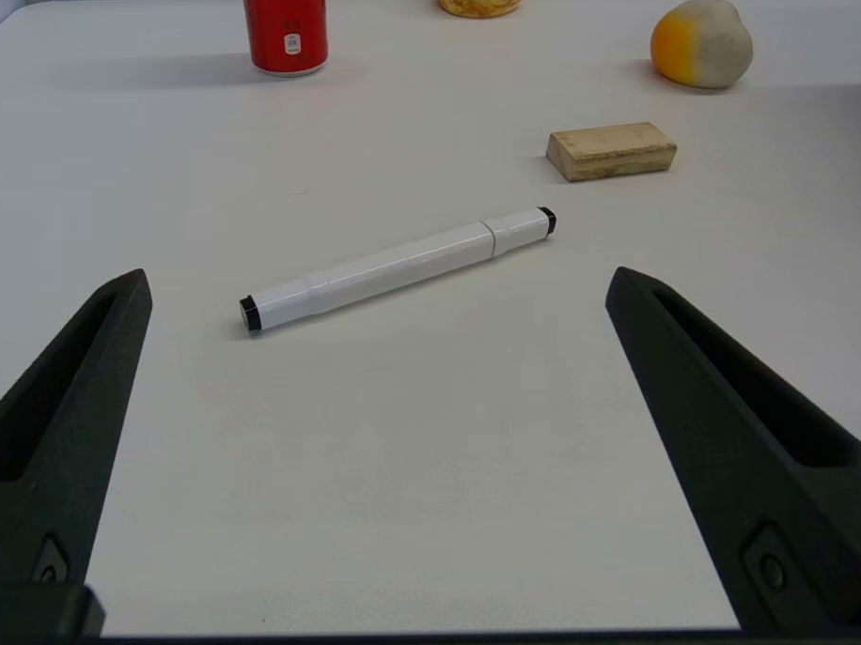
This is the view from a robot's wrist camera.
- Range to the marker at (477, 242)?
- About 27.7 cm.
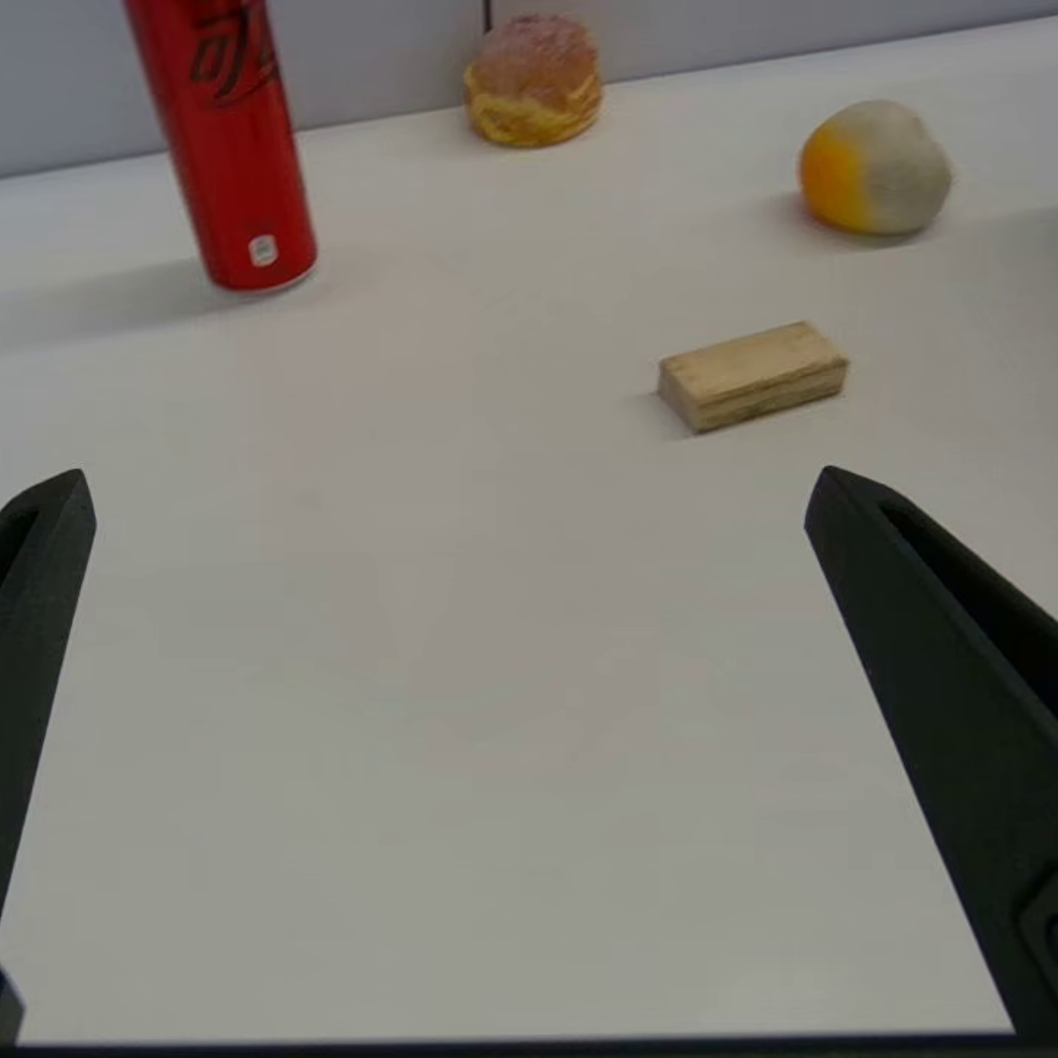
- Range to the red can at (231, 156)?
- About 40.7 cm.
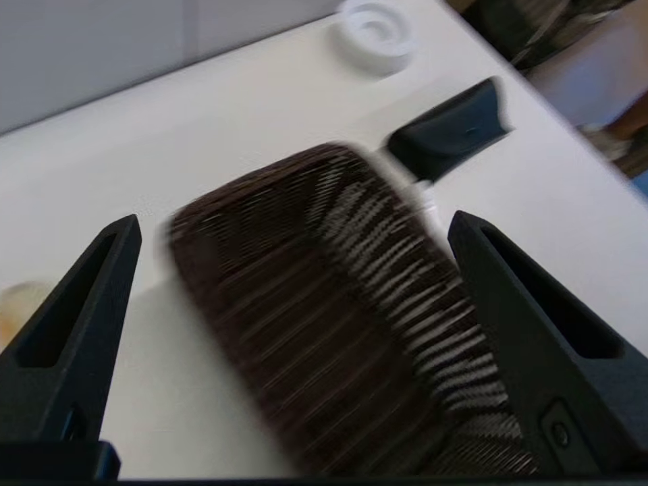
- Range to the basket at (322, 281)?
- About 42.0 cm.
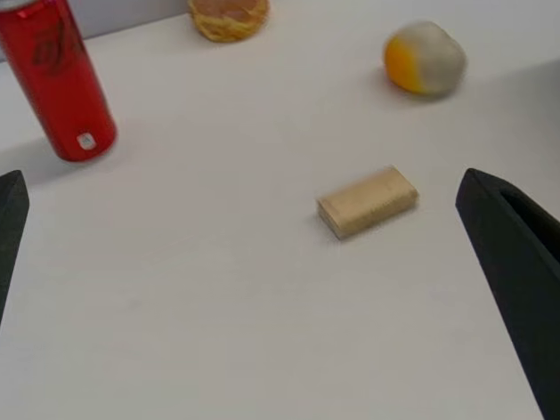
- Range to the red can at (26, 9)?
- About 37.3 cm.
